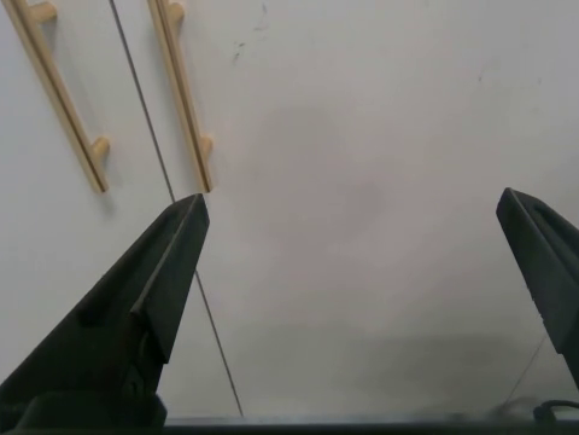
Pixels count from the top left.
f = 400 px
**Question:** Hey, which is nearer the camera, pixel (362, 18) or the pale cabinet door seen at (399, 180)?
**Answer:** Pretty sure it's pixel (362, 18).

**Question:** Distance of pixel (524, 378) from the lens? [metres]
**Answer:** About 0.514 metres from the camera.

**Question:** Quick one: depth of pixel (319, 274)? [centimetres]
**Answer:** Pixel (319, 274) sits about 39.0 centimetres away.

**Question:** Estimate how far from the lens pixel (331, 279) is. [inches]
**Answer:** That's 15.6 inches.

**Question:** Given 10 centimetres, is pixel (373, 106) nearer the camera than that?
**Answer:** no

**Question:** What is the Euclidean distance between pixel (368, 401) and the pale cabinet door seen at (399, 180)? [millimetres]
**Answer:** Looks like 409 millimetres.

